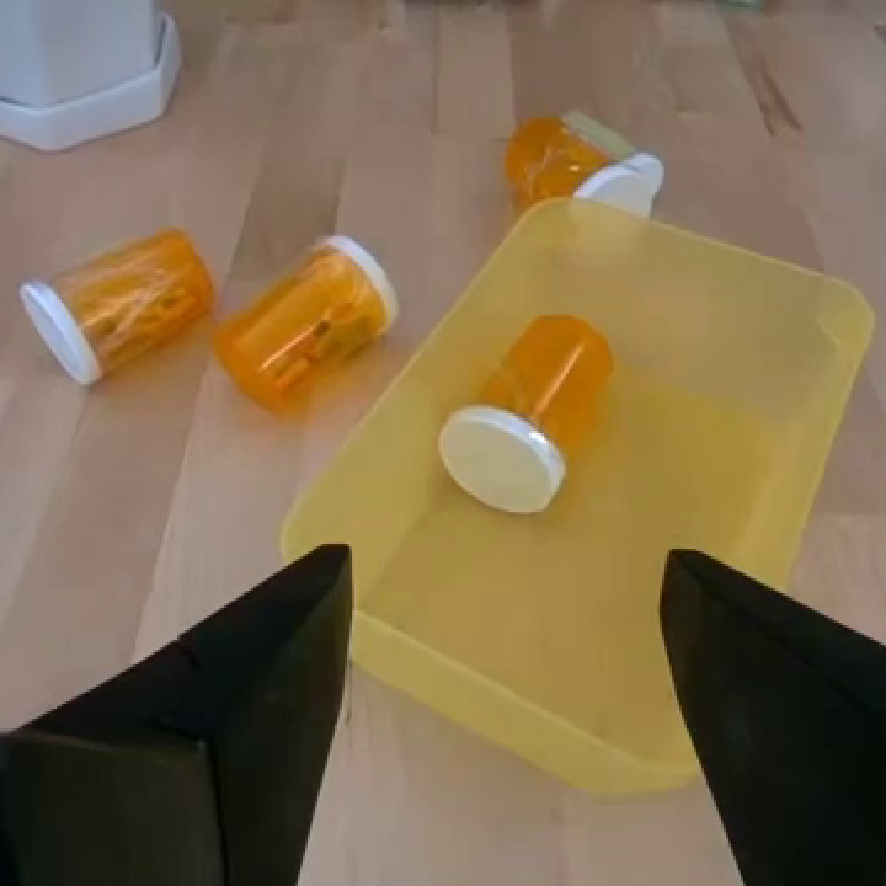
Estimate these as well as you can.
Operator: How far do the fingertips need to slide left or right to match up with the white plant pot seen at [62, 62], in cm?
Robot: Left: 21.0 cm
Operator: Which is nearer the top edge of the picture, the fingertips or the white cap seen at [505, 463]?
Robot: The white cap seen at [505, 463]
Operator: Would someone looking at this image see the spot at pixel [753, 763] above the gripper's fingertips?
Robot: No
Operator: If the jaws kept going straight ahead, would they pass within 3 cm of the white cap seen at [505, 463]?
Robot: No
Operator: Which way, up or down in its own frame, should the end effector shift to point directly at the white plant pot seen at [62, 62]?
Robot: Up
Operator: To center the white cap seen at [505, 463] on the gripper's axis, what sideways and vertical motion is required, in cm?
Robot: Right: 1.3 cm, down: 4.4 cm
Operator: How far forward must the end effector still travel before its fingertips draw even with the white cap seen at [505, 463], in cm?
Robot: 16.4 cm
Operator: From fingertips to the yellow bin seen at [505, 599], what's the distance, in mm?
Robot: 172 mm
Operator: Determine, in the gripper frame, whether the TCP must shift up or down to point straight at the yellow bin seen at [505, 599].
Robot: Down
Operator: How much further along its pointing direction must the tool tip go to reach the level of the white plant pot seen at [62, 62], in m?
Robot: 0.365 m
